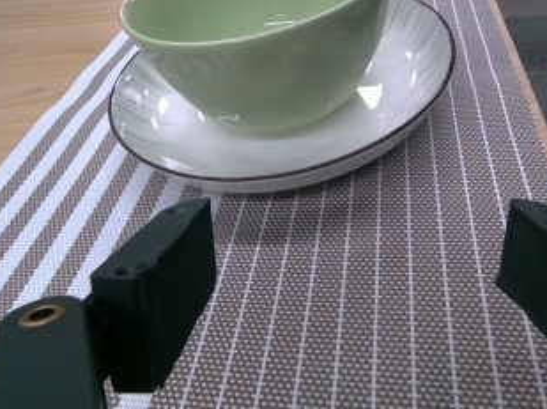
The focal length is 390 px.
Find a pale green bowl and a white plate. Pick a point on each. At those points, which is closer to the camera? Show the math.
Pale green bowl: at (261, 48), depth: about 13.5 cm
White plate: at (227, 158), depth: about 19.5 cm
Compare the depths: 13.5 < 19.5
Answer: pale green bowl
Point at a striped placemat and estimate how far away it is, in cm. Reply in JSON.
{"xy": [360, 316], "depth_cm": 14.1}
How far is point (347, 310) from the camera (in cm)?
14.3
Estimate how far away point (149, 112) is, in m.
0.214
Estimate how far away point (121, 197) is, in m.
0.199
